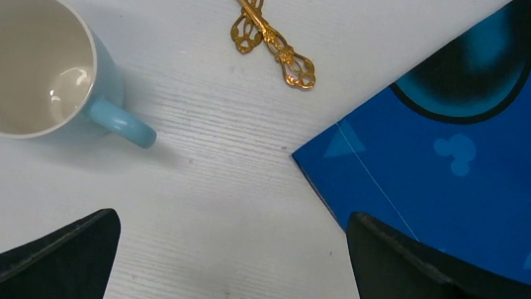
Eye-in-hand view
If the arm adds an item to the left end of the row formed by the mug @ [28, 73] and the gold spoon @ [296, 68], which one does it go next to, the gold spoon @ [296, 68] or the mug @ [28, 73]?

the mug

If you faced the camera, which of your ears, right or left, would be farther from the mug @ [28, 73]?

left

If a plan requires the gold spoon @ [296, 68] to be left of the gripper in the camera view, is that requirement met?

no

